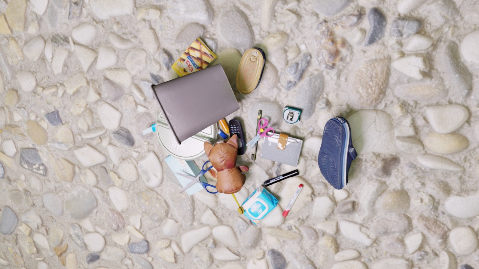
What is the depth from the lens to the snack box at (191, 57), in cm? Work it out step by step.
Edges: (177, 75), (208, 46)
Real span across the view ≈ 13.8 cm
Span in the image = √((208 - 177)² + (75 - 46)²) = 42 px
Focal length ≈ 340 px
Distance = focal length · real span / span in the image = 340 · 13.8 / 42 = 111.7 cm
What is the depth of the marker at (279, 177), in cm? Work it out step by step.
Edges: (263, 184), (298, 171)
Real span across the view ≈ 13.2 cm
Span in the image = √((298 - 263)² + (184 - 171)²) = 37 px
Distance = focal length · real span / span in the image = 340 · 13.2 / 37 = 121.3 cm
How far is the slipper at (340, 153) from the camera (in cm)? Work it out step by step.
Edges: (345, 118), (331, 185)
Real span across the view ≈ 21.2 cm
Span in the image = √((345 - 331)² + (185 - 118)²) = 68 px
Distance = focal length · real span / span in the image = 340 · 21.2 / 68 = 106.0 cm
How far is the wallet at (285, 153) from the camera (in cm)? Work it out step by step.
Edges: (262, 142), (300, 152)
Real span across the view ≈ 13.2 cm
Span in the image = √((300 - 262)² + (152 - 142)²) = 39 px
Distance = focal length · real span / span in the image = 340 · 13.2 / 39 = 115.1 cm
